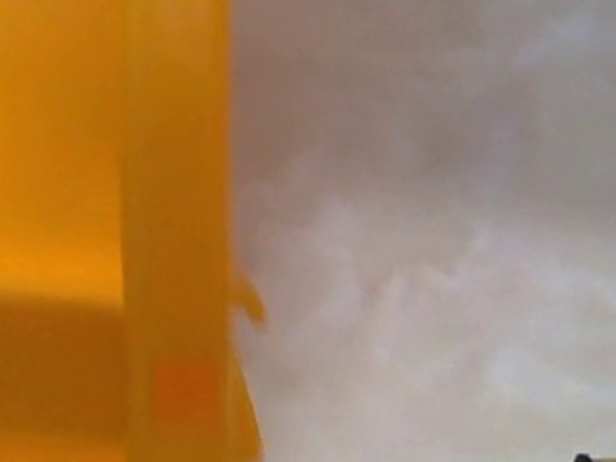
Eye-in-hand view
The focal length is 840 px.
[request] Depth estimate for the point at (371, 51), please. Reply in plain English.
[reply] Its depth is about 155 mm.
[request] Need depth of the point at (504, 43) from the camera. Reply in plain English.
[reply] 158 mm from the camera.
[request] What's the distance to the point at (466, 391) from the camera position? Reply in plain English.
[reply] About 163 mm.
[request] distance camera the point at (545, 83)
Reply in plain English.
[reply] 160 mm, roughly.
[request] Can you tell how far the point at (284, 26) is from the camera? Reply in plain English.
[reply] Roughly 153 mm from the viewpoint.
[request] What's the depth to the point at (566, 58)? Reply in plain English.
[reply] It's about 160 mm away.
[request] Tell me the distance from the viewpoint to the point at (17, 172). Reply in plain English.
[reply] About 148 mm from the camera.
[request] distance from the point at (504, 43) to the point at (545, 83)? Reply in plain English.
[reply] About 11 mm, straight-line.
